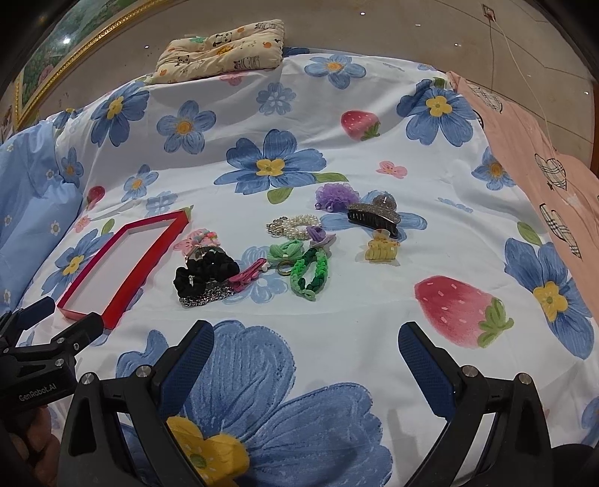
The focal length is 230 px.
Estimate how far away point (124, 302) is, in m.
0.253
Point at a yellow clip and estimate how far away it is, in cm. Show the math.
Location: (381, 248)
Opposite edges: (377, 262), (388, 231)
Span in pixels = √((388 − 377)² + (262 − 231)²) = 33 px
Actual span ≈ 4.3 cm
Depth = focal length × actual span ÷ span in pixels = 230 × 4.3 ÷ 33 = 30.0 cm
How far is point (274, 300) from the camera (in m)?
0.247
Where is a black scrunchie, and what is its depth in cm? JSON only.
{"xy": [210, 268], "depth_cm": 27.5}
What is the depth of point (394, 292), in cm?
23.7
